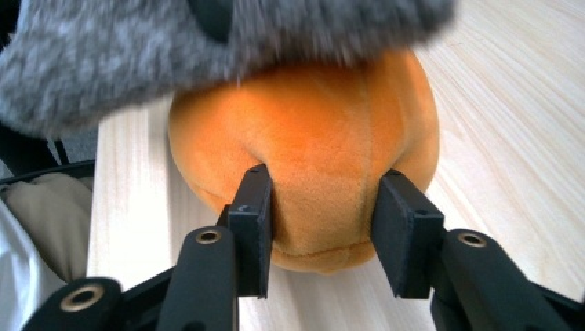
<question>Are the camera and the orange plush ball near (311, 159) separated by more than 30 millimeters?
A. Yes
B. No</question>
<answer>A</answer>
<question>Estimate the camera's range to the spot at (204, 130).
A. 17 millimeters
B. 57 millimeters
C. 105 millimeters
D. 31 millimeters</question>
<answer>C</answer>
<question>Report the point-to-point distance between the spot at (522, 155) and the orange plush ball near (311, 159).
A. 48 millimeters
B. 210 millimeters
C. 439 millimeters
D. 100 millimeters</question>
<answer>B</answer>
<question>what depth is the spot at (393, 66) at
A. 97 millimeters
B. 169 millimeters</question>
<answer>A</answer>
<question>If I drew a straight line from the spot at (36, 24) to the spot at (393, 66), how long would it be?
A. 121 millimeters
B. 27 millimeters
C. 58 millimeters</question>
<answer>A</answer>
<question>Tell me if the spot at (396, 215) is nearer to the camera than 100 millimeters.
A. Yes
B. No</question>
<answer>A</answer>
<question>Estimate how far from the lens the spot at (36, 24) is.
A. 101 millimeters
B. 182 millimeters
C. 57 millimeters</question>
<answer>A</answer>
<question>The spot at (301, 105) nearer to the lens than the spot at (522, 155)?
A. Yes
B. No</question>
<answer>A</answer>
